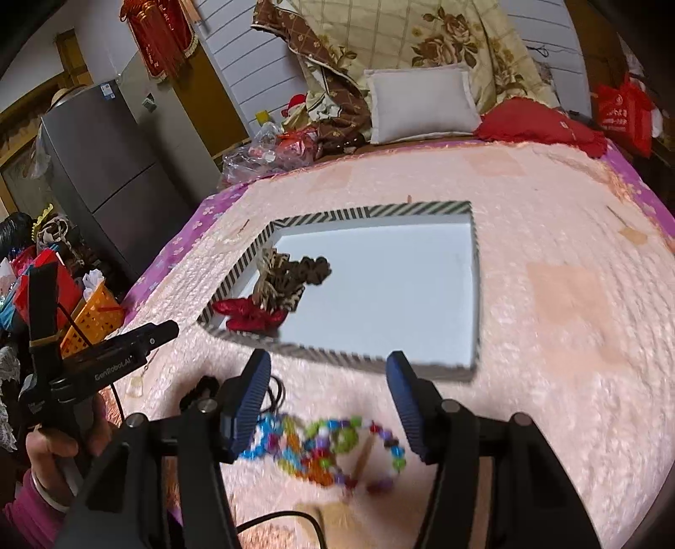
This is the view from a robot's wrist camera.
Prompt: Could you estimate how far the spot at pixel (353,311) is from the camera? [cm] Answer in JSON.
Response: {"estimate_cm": 28}

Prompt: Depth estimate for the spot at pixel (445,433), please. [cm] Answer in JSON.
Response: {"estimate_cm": 6}

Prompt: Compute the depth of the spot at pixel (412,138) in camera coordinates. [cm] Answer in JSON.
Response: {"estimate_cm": 74}

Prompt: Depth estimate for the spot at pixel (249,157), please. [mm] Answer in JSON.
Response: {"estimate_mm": 963}

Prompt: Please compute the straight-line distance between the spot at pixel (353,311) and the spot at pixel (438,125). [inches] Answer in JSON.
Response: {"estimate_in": 31}

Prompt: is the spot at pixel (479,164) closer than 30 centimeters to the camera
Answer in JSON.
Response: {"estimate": false}

